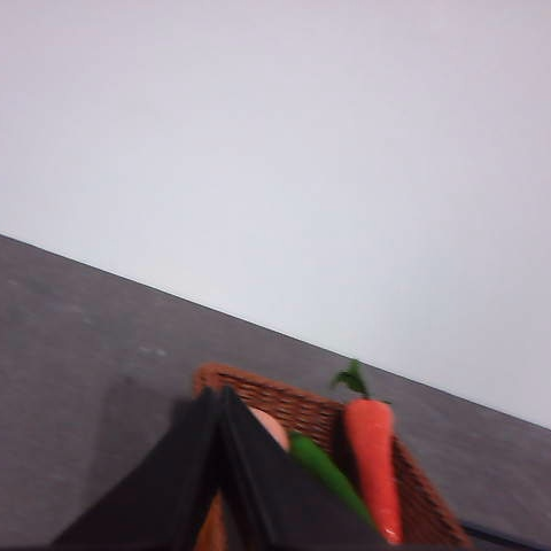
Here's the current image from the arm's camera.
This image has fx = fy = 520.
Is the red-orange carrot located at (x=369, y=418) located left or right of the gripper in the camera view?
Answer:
Right
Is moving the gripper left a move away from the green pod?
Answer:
Yes
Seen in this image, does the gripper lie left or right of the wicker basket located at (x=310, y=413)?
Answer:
Left
